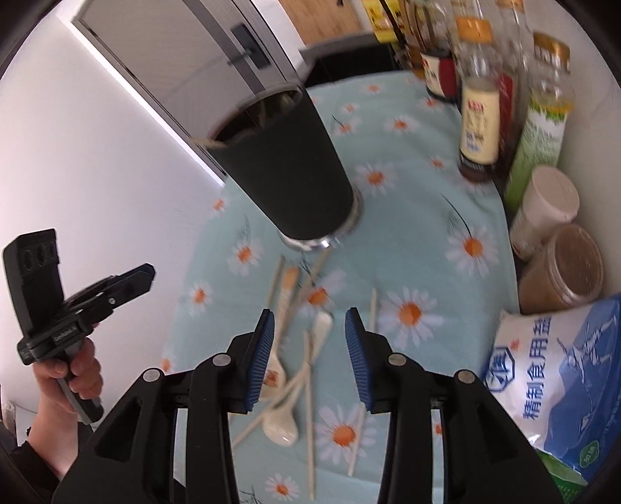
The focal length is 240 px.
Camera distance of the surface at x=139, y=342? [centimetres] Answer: ~113.6cm
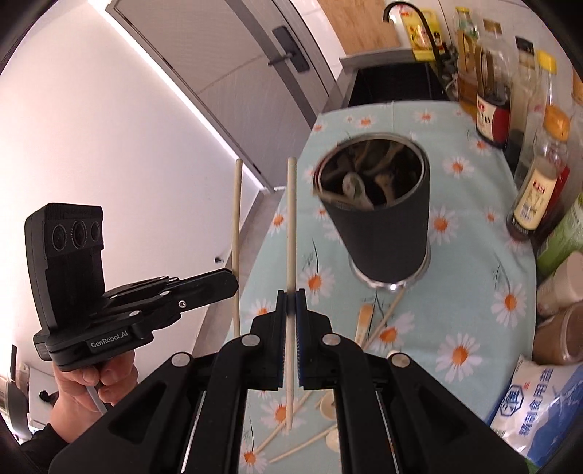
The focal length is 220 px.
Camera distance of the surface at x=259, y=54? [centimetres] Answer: ~83.9cm
